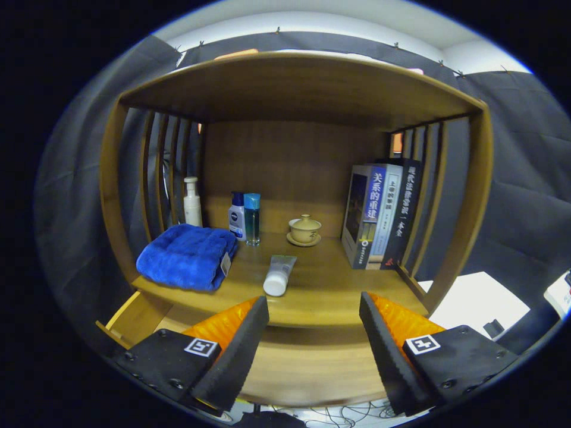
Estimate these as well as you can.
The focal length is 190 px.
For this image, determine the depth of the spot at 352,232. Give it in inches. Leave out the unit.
16.8
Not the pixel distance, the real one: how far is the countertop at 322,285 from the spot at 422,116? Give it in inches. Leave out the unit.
17.0
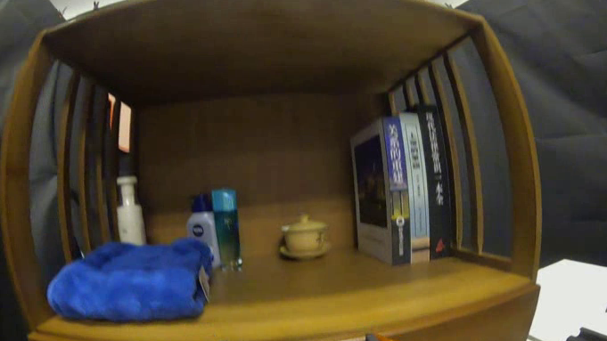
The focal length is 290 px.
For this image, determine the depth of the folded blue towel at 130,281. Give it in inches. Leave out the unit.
9.0
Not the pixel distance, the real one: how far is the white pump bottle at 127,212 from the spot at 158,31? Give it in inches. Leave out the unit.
13.1
